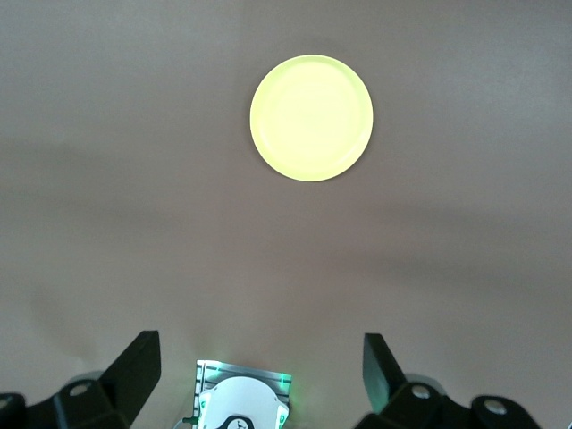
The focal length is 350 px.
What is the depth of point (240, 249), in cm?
61.2
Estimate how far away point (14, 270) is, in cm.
65.4
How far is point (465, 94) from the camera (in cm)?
51.0
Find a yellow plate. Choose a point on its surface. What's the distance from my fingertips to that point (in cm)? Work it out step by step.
Where the fingertips would meet: at (265, 341), depth ≈ 16.4 cm
Yellow plate: at (310, 109), depth ≈ 52.8 cm
Ahead = object depth - fingertip depth = 52.8 - 16.4 = 36.4 cm
Right of the fingertips ≈ 4.5 cm
Down from the fingertips ≈ -22.2 cm
Total distance = √(ahead² + right² + down²) = √(36.4² + 4.5² + (-22.2)²) = 42.9 cm
